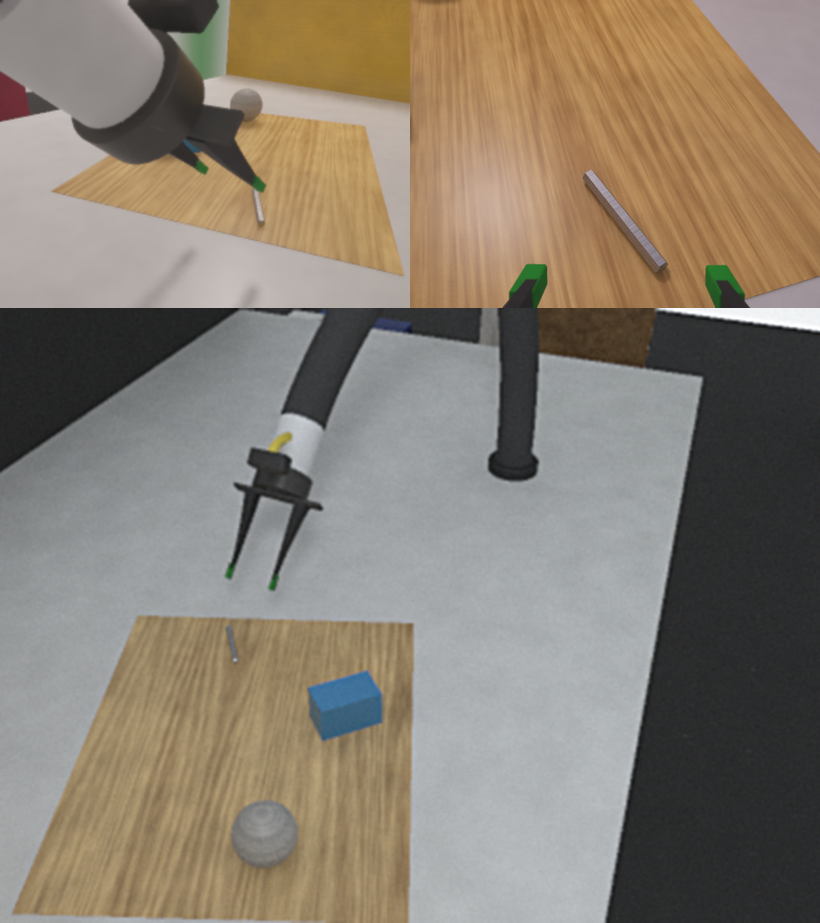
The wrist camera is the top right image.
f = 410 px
| depth reading for point x=463, y=216 | 22.9 centimetres. |
| depth reading for point x=719, y=111 | 29.3 centimetres. |
| depth reading for point x=476, y=304 | 19.7 centimetres. |
| depth reading for point x=626, y=124 | 28.2 centimetres. |
| depth reading for point x=569, y=141 | 26.9 centimetres. |
| depth reading for point x=425, y=49 | 33.2 centimetres. |
| depth reading for point x=449, y=50 | 33.2 centimetres. |
